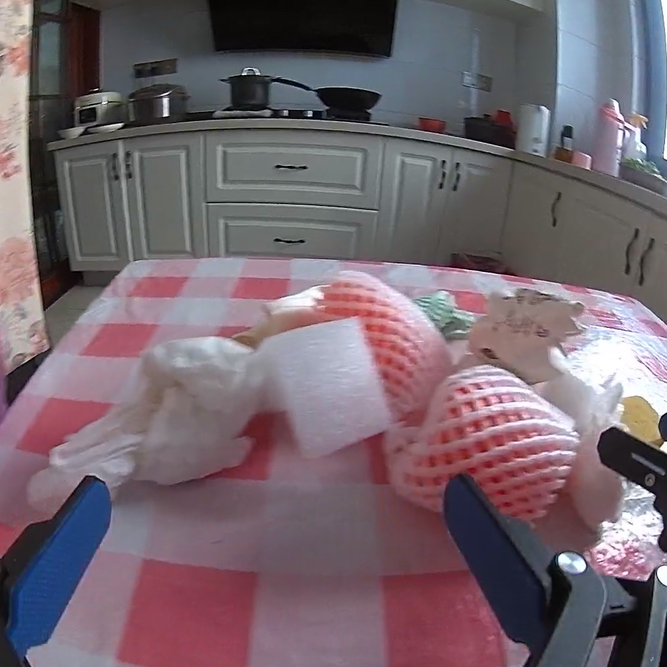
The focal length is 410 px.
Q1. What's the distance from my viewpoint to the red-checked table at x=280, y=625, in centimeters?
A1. That's 14.9 centimeters.

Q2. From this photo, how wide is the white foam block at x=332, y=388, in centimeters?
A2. Around 6.3 centimeters, I'd say.

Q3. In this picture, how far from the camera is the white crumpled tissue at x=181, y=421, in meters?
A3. The depth is 0.195 meters.

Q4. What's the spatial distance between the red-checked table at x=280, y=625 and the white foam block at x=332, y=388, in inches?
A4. Approximately 4.5 inches.

